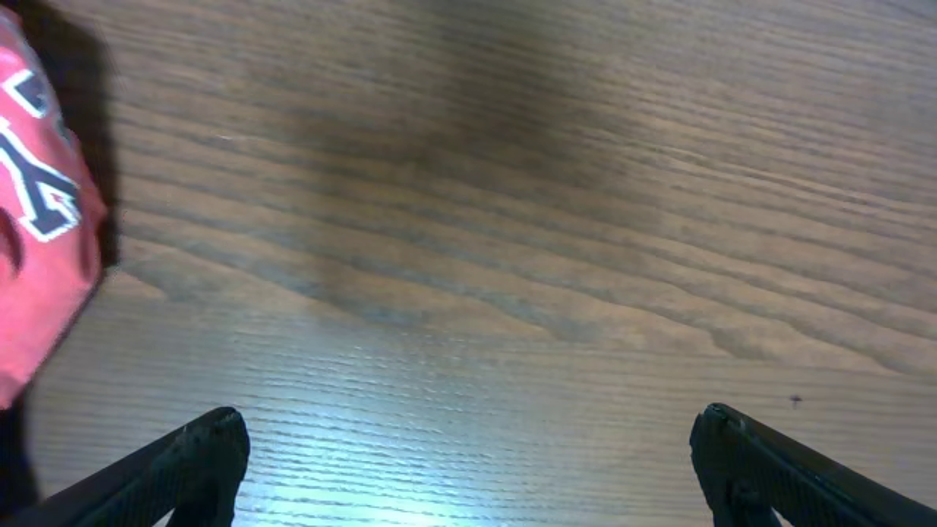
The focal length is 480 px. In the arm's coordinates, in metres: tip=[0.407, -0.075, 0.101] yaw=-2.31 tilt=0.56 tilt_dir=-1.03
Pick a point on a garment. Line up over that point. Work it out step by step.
Garment: at (50, 199)
Going straight down, the gripper lands at: (423, 361)
Error right in the picture ≈ -0.128 m
Error up in the picture ≈ 0.058 m
Picture right, in the arm's axes = (cos(yaw), sin(yaw)) = (cos(-2.31), sin(-2.31)) = (-0.674, -0.739)
Picture up, in the arm's axes = (-sin(yaw), cos(yaw)) = (0.739, -0.674)
Move = error right × picture right + error up × picture up = -0.128 × (-0.674, -0.739) + 0.058 × (0.739, -0.674) = (0.129, 0.055) m
Target = tip + move = (0.407, -0.075) + (0.129, 0.055) = (0.536, -0.020) m
Length of the move = √(0.129² + 0.055²) = 0.140 m
Already lined up (within 0.02 m)? 0.140 ≥ 0.02, so no
